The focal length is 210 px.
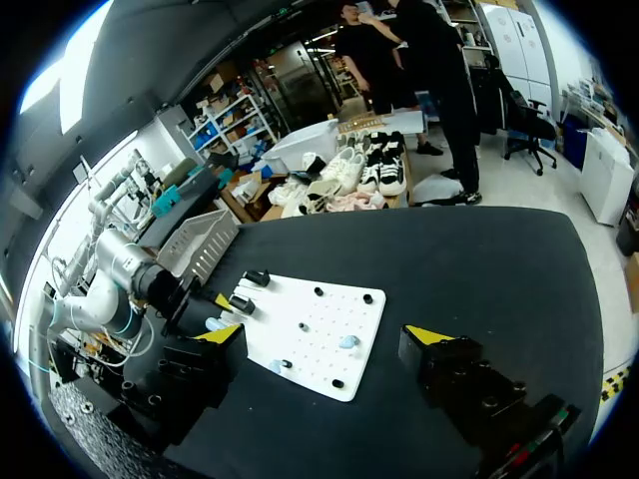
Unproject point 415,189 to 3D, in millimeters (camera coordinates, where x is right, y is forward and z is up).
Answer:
(732, 1516, 490)

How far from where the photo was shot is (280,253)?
1.456 ft

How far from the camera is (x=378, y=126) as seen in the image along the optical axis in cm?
130.0

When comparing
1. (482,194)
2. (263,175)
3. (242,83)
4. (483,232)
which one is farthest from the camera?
(242,83)

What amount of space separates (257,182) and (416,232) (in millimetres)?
1919

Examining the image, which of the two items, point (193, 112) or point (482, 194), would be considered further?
point (193, 112)

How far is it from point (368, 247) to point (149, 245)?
66.94 inches

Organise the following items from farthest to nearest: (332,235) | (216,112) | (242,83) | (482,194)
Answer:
(216,112) → (242,83) → (482,194) → (332,235)

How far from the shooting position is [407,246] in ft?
1.06

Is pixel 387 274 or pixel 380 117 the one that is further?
pixel 380 117

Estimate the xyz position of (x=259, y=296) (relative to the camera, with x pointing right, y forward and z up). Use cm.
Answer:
(-12.0, 37.1, -8.6)

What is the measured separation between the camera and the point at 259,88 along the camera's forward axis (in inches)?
97.76

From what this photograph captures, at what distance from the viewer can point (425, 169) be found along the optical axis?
1665 millimetres

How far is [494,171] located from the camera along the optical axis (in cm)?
133.7

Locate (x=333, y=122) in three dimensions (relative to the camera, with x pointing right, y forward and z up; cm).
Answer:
(6.2, 112.9, 79.4)

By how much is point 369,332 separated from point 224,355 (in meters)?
0.21

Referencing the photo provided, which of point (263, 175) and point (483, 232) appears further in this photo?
point (263, 175)

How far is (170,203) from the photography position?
1.74 meters

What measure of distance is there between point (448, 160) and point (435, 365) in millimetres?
2170

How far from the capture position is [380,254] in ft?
1.10

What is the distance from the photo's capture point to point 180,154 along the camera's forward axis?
3796mm

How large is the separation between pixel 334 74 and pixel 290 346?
577.1 centimetres

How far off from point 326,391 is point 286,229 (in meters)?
0.37
